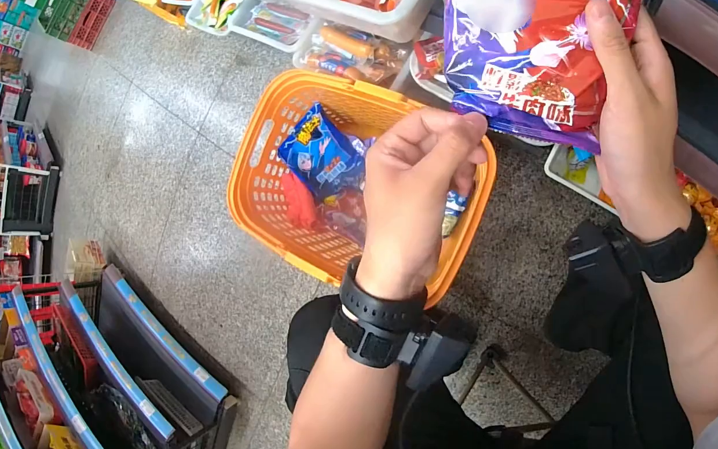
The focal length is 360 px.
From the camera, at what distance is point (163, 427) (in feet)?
2.40

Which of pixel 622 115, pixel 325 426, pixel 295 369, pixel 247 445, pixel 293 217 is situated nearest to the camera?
pixel 622 115

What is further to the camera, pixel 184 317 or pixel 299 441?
pixel 184 317

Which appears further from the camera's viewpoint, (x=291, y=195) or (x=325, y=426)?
(x=291, y=195)

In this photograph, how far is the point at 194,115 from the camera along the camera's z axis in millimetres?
1045

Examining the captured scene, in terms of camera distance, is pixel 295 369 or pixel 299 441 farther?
pixel 295 369

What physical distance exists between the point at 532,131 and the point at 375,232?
0.399 feet

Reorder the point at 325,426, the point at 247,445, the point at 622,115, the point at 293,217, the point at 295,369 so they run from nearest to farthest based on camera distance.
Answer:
the point at 622,115
the point at 325,426
the point at 295,369
the point at 293,217
the point at 247,445

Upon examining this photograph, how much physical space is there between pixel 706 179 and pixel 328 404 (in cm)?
52.2

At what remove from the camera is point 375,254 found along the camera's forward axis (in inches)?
9.21

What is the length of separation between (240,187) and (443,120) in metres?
0.51

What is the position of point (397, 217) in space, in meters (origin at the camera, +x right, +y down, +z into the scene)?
(0.024, -0.004, 0.218)

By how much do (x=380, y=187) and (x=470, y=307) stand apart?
604 millimetres

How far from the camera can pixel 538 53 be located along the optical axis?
16.6 centimetres

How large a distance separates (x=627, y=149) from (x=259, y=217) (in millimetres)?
614

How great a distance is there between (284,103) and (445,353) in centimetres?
55.5

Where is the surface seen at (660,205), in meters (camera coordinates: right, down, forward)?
(0.171, -0.008, 0.150)

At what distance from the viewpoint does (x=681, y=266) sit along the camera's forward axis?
0.506 feet

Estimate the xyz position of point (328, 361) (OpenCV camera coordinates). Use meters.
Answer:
(-0.028, 0.109, 0.272)

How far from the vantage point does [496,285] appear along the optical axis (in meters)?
0.73

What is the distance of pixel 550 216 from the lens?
680 millimetres

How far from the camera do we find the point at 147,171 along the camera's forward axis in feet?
3.72

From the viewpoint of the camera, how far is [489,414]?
0.74m
